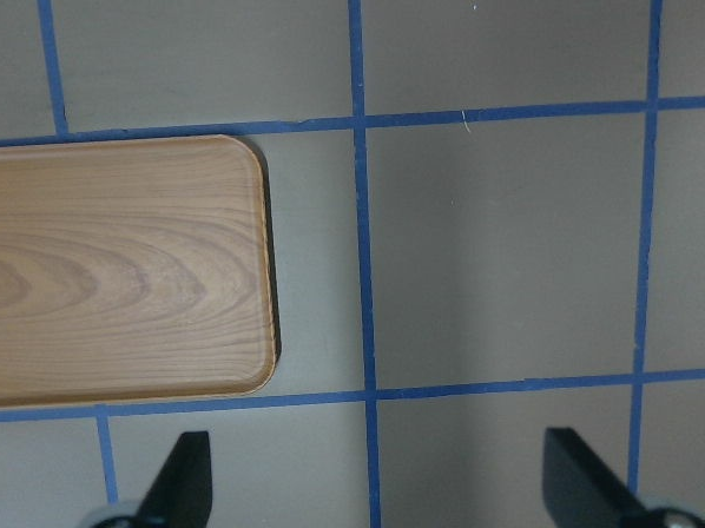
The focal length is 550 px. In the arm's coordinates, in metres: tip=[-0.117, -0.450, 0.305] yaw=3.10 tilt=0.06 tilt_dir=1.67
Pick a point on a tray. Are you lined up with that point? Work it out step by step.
Tray: at (105, 269)
Spot straight below the gripper: (342, 253)
Gap right in the picture ≈ -0.202 m
Gap up in the picture ≈ -0.010 m
Picture right, in the arm's axes = (cos(yaw), sin(yaw)) = (cos(3.10), sin(3.10)) = (-0.999, 0.042)
Picture up, in the arm's axes = (-sin(yaw), cos(yaw)) = (-0.042, -0.999)
Move = gap right × picture right + gap up × picture up = -0.202 × (-0.999, 0.042) + (-0.010) × (-0.042, -0.999) = (0.202, 0.002) m
Target = tip + move = (-0.117, -0.450) + (0.202, 0.002) = (0.085, -0.448) m
Length of the move = √(0.202² + 0.002²) = 0.202 m
Lined up (within 0.02 m)? 0.202 ≥ 0.02, so no
